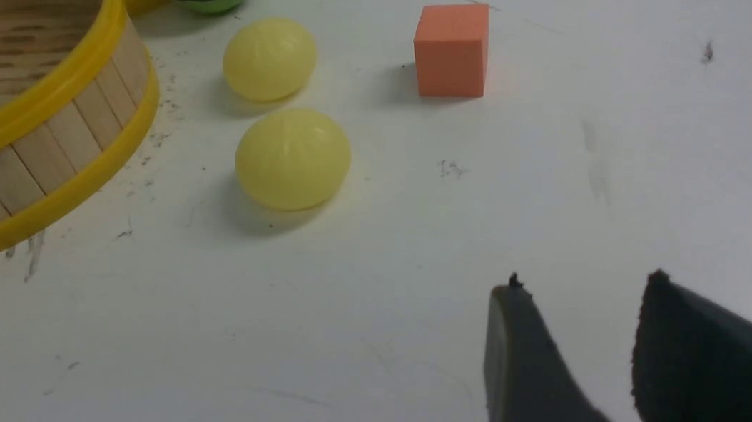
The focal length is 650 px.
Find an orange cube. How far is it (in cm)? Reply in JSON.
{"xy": [452, 31], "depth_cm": 32.1}
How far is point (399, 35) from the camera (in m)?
0.391
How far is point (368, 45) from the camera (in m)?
0.390
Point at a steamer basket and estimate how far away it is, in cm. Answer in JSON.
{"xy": [31, 105], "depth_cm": 29.9}
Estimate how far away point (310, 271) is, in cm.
27.8
